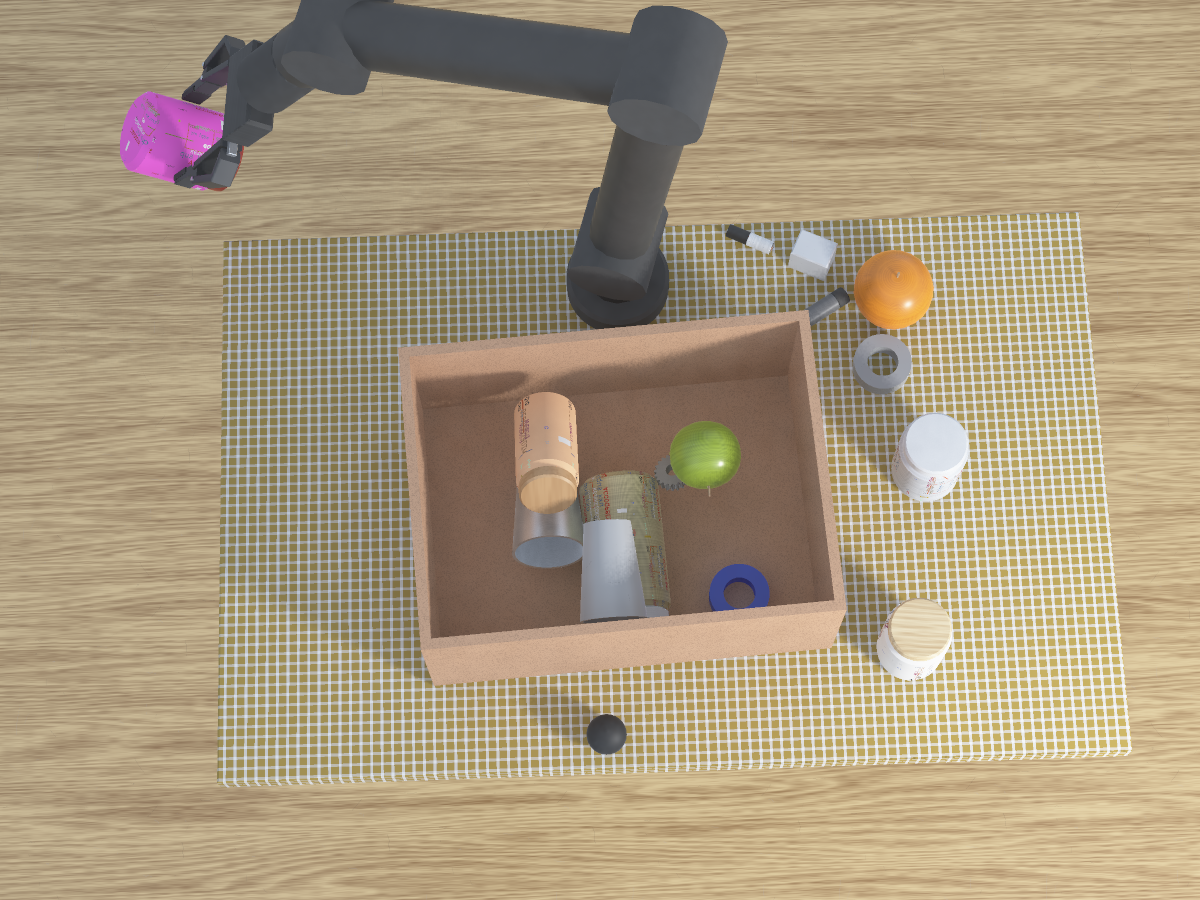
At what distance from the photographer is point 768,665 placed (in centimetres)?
242.3

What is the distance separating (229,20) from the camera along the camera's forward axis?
3601mm

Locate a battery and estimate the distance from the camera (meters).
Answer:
(749, 239), 2.541 meters

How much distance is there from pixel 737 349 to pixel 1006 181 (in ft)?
4.03

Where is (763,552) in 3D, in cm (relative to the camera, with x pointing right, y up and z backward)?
(16.6, -10.4, -245.4)

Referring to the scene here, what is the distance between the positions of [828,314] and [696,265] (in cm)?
14.9

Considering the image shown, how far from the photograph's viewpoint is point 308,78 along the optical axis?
7.287 feet

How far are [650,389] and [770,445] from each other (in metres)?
0.14

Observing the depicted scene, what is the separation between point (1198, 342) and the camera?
344.4cm

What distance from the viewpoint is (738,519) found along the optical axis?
2464 millimetres

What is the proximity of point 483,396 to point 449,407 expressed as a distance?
44 millimetres

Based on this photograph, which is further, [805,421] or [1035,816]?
[1035,816]

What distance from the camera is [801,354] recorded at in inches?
92.75

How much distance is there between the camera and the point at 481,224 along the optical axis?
3.50 m

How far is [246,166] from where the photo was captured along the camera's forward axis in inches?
139.07

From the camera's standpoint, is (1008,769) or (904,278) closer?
(904,278)

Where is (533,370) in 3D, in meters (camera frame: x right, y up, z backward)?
(-0.066, 0.079, -2.416)

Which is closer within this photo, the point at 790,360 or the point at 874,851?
the point at 790,360
